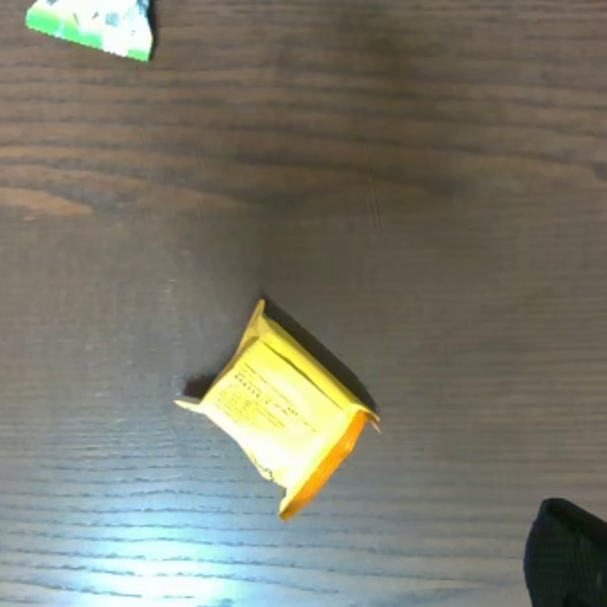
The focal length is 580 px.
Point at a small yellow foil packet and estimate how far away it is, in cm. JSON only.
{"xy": [278, 403], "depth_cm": 24.1}
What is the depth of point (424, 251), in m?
0.27
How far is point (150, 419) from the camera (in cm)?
26.9
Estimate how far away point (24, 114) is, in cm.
28.3
